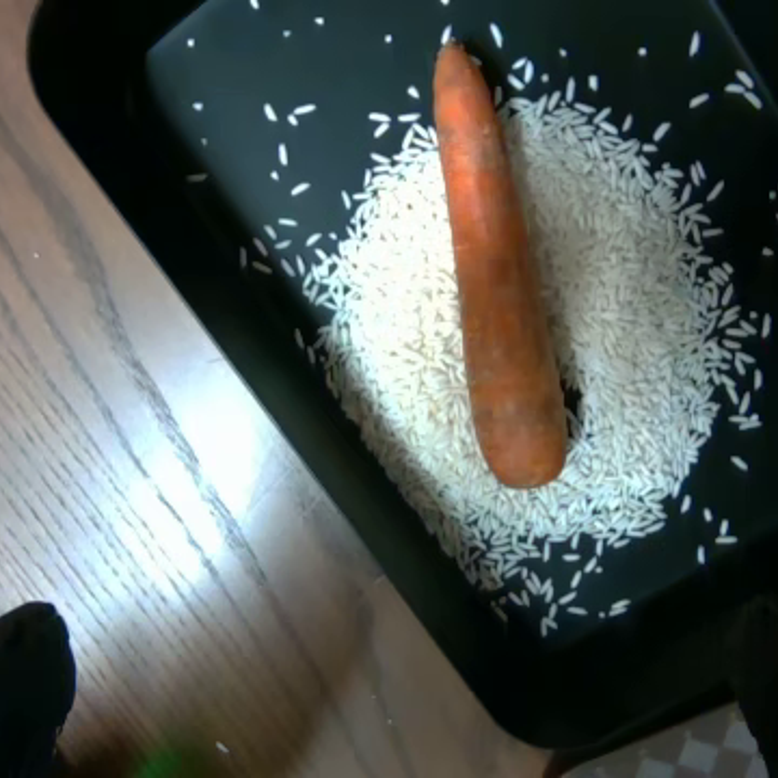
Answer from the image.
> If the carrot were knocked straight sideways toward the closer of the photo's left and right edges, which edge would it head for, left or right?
Right.
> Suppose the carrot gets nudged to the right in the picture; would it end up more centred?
No.
